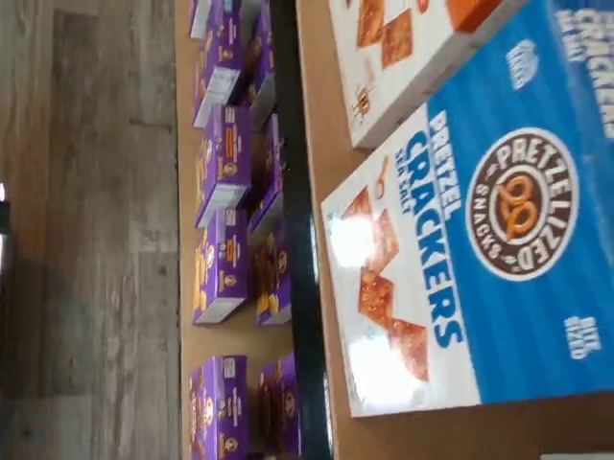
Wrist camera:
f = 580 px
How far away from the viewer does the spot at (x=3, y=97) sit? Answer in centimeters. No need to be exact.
Estimated at 109 cm.
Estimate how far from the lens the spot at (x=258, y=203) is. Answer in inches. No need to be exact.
Approximately 40 in.
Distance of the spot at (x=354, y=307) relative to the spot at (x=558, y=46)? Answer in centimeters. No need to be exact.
~19 cm
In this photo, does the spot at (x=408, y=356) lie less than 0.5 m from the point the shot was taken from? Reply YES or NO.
YES
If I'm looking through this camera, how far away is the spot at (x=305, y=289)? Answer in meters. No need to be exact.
Roughly 0.42 m from the viewpoint.
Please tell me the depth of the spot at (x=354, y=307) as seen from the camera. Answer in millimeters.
That's 347 mm.
